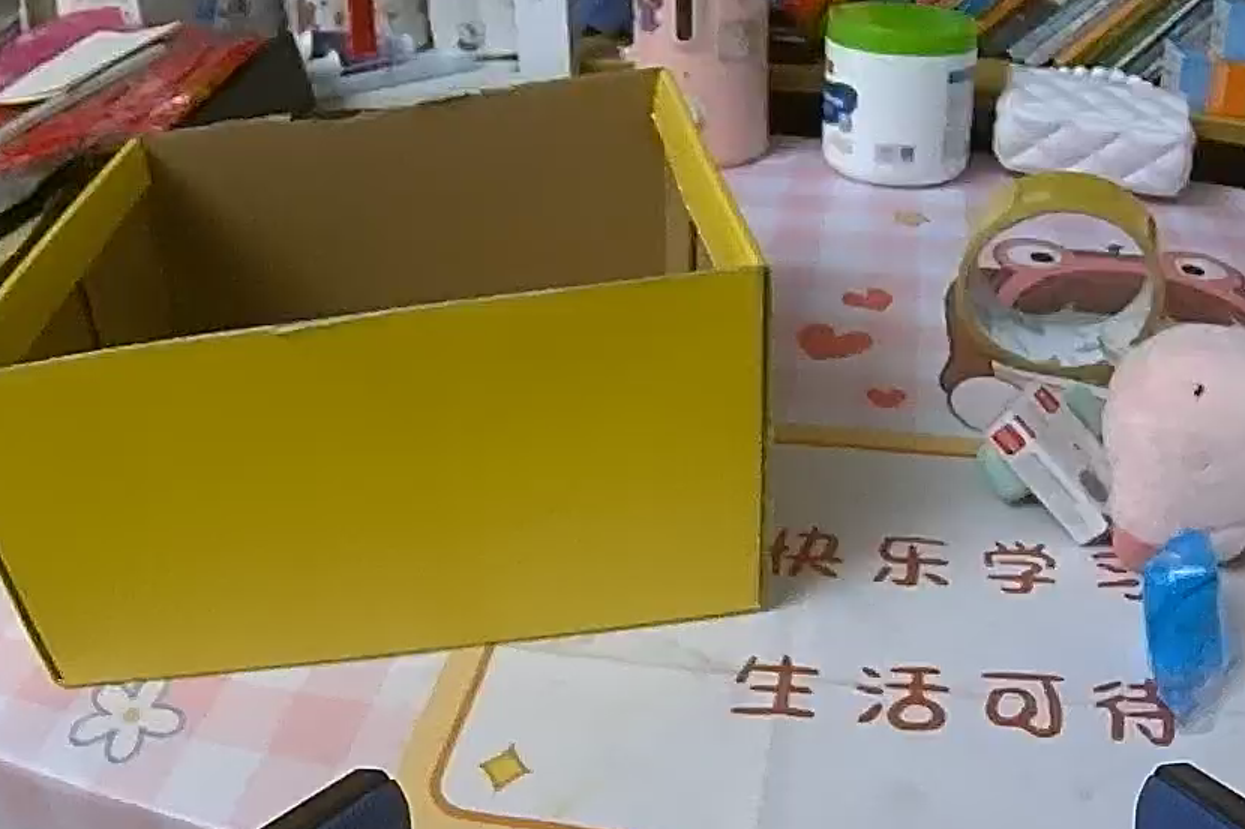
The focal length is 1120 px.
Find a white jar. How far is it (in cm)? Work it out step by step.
Pixel: (902, 96)
Edges: (821, 91), (974, 99)
Span in pixels = √((974 − 821)² + (99 − 91)²) = 153 px
True span ≈ 9.2 cm
Distance from the camera = focal length × true span ÷ span in pixels = 1120 × 9.2 ÷ 153 = 67.3 cm
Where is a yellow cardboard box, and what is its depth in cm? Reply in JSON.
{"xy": [369, 448], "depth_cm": 28.8}
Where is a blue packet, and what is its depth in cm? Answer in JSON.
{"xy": [1190, 628], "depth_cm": 31.4}
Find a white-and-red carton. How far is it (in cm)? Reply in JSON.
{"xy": [1044, 456], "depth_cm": 37.7}
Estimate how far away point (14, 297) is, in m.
0.292
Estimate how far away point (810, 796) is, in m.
0.298
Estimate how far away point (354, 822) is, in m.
0.126
